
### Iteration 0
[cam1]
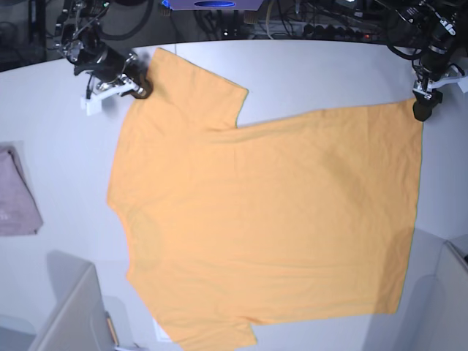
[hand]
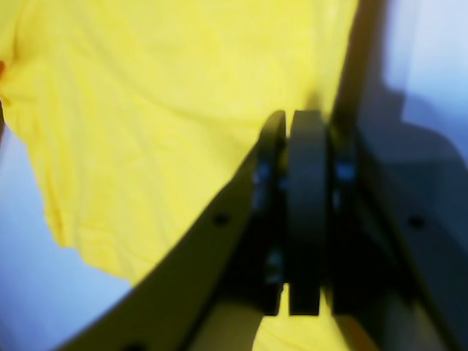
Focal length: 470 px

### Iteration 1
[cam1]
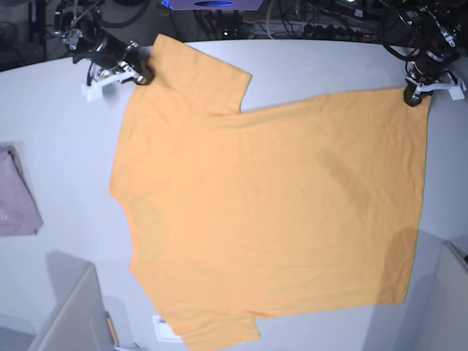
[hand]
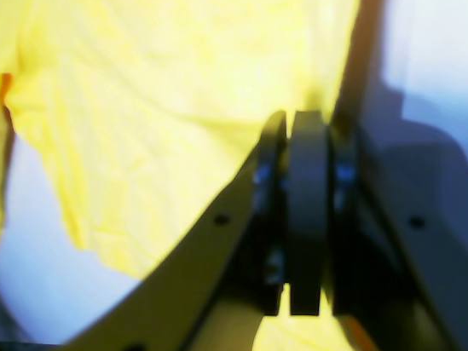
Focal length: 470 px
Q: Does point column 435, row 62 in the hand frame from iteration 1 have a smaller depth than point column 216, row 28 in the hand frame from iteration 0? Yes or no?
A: yes
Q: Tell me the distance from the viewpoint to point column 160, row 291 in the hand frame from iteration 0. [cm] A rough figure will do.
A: 7 centimeters
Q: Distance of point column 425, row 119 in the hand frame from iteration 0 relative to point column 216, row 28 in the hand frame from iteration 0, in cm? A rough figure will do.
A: 7 centimeters
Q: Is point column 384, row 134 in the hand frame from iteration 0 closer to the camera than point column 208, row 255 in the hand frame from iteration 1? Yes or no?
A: no
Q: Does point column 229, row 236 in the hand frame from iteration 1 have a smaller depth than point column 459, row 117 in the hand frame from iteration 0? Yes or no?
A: yes
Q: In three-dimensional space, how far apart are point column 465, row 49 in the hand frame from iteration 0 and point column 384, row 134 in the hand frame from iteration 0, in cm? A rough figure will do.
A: 3 centimeters
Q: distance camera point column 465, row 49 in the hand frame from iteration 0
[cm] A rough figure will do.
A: 10 centimeters
